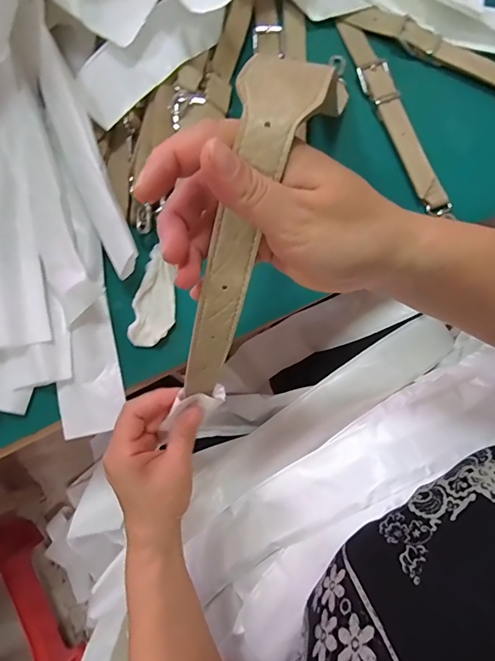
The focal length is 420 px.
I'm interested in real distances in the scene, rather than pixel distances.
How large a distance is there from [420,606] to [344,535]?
11.9 cm

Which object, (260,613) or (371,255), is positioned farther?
(260,613)

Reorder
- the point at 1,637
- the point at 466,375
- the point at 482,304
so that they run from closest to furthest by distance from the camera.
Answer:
the point at 482,304 → the point at 466,375 → the point at 1,637

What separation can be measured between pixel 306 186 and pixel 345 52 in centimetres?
38.9

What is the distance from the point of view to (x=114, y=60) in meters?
0.414

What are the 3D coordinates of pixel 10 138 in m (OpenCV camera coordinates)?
(-0.216, -0.174, 0.383)

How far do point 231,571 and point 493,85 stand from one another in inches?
22.03

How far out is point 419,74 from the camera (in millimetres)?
477

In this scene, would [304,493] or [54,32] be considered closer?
[304,493]

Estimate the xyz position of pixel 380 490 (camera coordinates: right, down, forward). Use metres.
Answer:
(0.109, 0.131, 0.338)

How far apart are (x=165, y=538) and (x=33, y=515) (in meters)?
0.891

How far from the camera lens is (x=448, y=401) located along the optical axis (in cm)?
38.2

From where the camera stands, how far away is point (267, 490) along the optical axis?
1.215 feet

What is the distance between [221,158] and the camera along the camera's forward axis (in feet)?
0.535

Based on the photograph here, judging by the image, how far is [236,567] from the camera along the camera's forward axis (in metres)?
0.360

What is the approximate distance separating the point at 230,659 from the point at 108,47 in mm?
579

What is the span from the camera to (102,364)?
37.3 centimetres

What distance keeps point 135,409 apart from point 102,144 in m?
0.278

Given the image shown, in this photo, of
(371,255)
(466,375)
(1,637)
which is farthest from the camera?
(1,637)

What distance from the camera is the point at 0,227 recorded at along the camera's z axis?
0.361 m

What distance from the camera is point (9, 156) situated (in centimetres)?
37.9

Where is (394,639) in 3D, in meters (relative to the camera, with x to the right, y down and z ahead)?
(0.074, 0.155, 0.206)
